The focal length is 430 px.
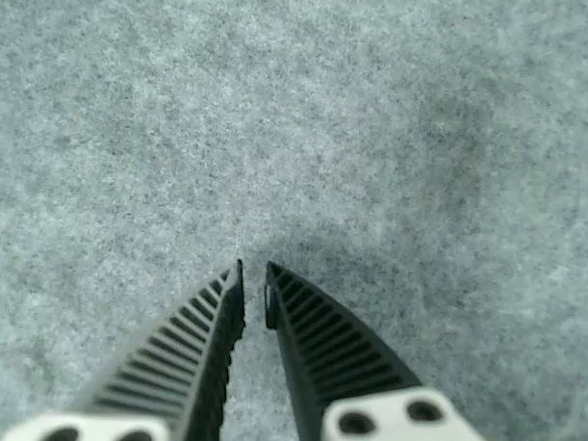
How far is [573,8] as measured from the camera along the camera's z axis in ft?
0.518

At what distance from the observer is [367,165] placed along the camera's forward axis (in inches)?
5.84

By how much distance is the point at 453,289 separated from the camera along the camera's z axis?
0.482ft

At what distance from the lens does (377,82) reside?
0.151 meters

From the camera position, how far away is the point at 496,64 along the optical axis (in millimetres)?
154

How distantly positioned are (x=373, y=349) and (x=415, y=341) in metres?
0.064

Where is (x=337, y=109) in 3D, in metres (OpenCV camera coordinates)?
(0.015, -0.038, 0.149)

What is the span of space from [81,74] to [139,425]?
0.122 metres

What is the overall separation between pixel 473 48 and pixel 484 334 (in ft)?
0.324

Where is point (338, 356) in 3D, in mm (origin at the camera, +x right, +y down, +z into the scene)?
(9, 28, 88)

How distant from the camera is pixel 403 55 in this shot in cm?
15.2

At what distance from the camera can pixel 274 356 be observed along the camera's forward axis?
0.464 feet

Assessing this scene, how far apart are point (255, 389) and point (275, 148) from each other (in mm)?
80

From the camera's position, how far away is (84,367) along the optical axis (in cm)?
13.9

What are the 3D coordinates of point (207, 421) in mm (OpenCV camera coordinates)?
(-17, 39, 85)

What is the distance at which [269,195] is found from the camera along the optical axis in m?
0.145

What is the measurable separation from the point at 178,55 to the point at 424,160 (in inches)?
3.58

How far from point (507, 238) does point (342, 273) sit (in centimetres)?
5.8
